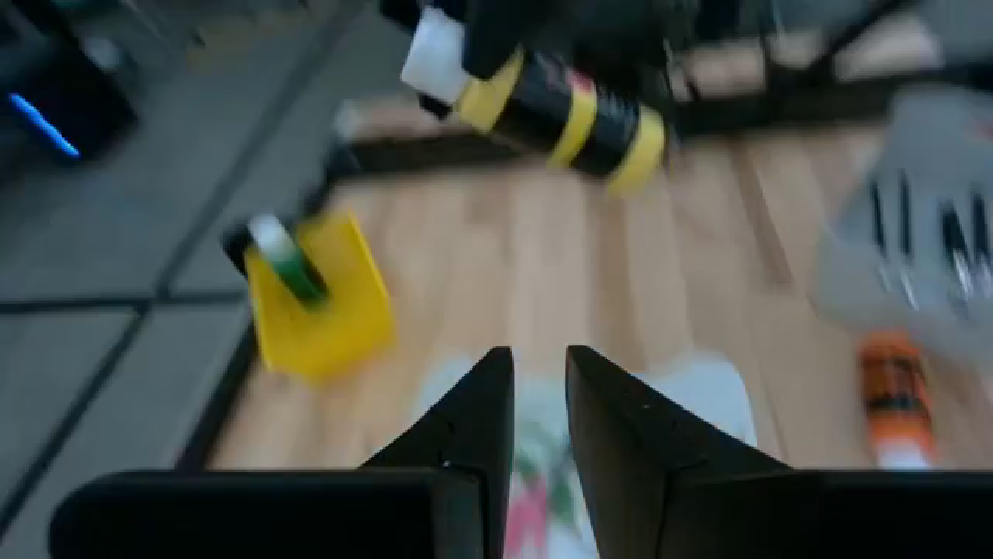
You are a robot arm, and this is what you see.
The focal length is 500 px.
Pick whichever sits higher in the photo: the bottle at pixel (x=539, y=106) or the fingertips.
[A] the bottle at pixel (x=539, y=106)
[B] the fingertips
[A]
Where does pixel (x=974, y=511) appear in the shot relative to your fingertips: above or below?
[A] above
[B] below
[B]
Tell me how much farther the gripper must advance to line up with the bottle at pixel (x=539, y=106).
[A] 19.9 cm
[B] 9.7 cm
[B]
